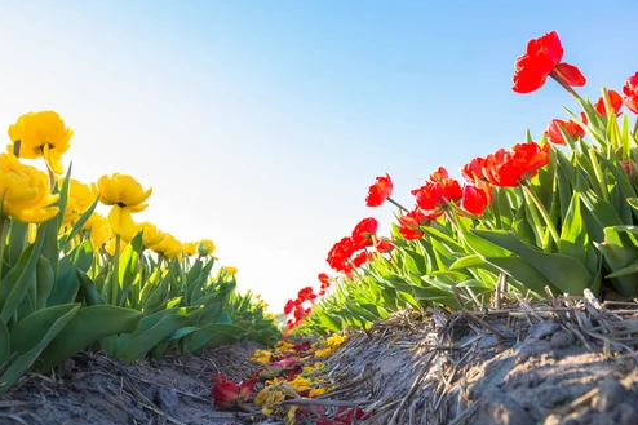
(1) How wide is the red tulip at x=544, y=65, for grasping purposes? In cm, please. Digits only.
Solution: 8.1
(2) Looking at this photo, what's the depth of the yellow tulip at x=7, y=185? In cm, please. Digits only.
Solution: 49.3
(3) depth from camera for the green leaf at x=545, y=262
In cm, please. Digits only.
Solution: 66.7
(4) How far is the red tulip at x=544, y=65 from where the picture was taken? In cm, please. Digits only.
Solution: 74.1
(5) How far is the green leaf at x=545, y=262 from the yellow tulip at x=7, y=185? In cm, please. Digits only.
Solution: 56.2
